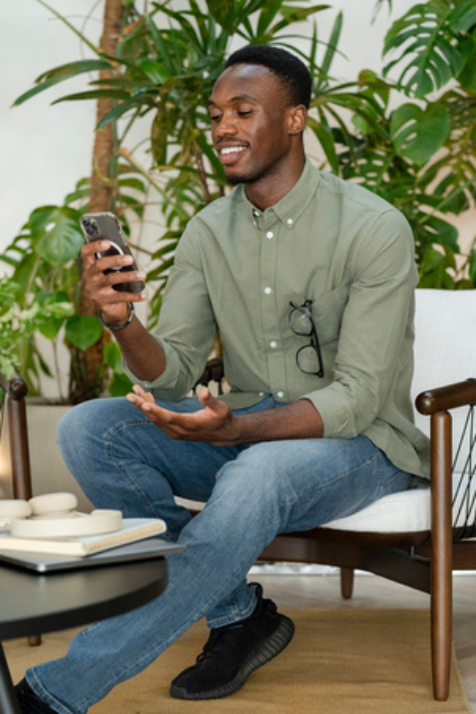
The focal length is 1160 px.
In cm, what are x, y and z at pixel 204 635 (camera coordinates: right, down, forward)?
(-7, 60, 250)

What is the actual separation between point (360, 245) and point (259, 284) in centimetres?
21

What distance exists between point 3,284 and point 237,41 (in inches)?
124

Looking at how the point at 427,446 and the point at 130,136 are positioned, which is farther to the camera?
the point at 130,136

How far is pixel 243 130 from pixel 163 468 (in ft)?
2.12

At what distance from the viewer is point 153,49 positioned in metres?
3.83

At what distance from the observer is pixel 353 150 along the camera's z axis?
373 centimetres

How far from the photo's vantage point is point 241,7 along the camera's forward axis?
3284 mm

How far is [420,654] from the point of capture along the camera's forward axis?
230 centimetres

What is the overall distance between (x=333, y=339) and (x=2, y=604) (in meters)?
1.12

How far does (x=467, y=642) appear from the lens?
2432 mm

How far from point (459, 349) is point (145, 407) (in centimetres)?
90

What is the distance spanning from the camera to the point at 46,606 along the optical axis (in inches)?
47.8

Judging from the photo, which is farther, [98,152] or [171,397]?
[98,152]

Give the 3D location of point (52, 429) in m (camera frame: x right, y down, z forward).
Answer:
(-0.58, 0.23, 3.63)

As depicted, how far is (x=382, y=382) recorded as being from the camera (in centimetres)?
207

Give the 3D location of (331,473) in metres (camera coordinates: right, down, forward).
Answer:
(0.16, 0.20, 1.97)

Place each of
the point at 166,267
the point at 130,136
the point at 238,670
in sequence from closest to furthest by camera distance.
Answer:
the point at 238,670
the point at 166,267
the point at 130,136

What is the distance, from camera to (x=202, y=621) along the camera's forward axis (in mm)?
2666

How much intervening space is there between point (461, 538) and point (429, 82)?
1.39 meters

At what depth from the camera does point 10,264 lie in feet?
14.1

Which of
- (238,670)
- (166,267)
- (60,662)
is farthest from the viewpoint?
(166,267)
